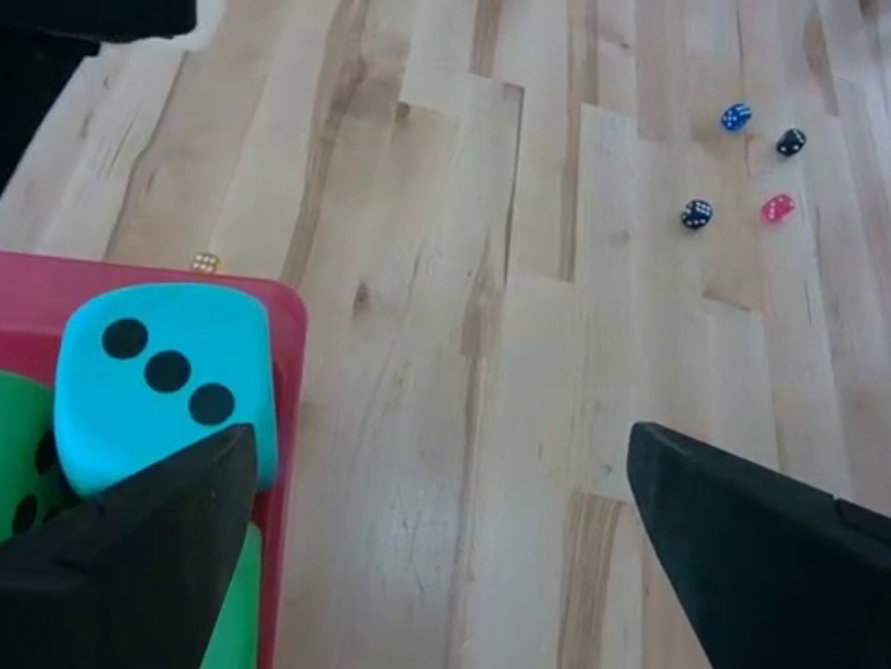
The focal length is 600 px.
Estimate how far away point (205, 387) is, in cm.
22.7
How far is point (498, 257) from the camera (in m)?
0.37
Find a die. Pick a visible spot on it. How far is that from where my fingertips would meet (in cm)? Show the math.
Where the fingertips would meet: at (448, 445), depth ≈ 11.0 cm
Die: at (162, 378), depth ≈ 22.6 cm
Ahead = object depth - fingertip depth = 22.6 - 11.0 = 11.6 cm
Right of the fingertips ≈ -9.7 cm
Down from the fingertips ≈ -0.5 cm
Straight-line distance = √(ahead² + right² + down²) = √(11.6² + (-9.7)² + (-0.5)²) = 15.1 cm
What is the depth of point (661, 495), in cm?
9.6
